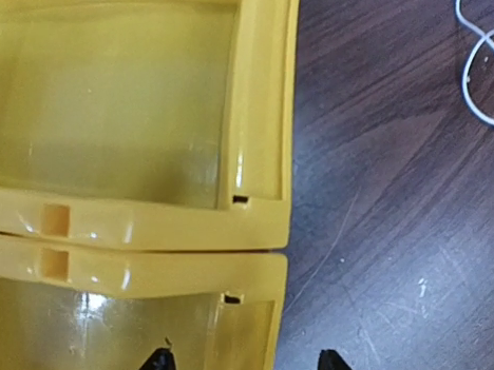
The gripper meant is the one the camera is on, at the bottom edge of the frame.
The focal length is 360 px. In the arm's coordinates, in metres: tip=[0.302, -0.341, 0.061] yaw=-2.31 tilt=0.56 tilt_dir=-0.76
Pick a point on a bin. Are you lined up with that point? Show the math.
Bin: at (96, 82)
Where the gripper would land: (245, 357)
Gap right in the image: about -0.069 m
Gap up in the image: about 0.107 m
Image right, in the arm's axes = (cos(yaw), sin(yaw)) = (cos(-2.31), sin(-2.31)) = (-0.674, -0.739)
Image up, in the arm's axes = (-sin(yaw), cos(yaw)) = (0.739, -0.674)
Move = gap right * image right + gap up * image up = -0.069 * (-0.674, -0.739) + 0.107 * (0.739, -0.674) = (0.126, -0.021) m
Target = tip + move = (0.302, -0.341) + (0.126, -0.021) = (0.428, -0.362) m
Distance to move = sqrt(0.126^2 + (-0.021)^2) = 0.128 m
Lined up (within 0.02 m)? 0.128 >= 0.02, so no
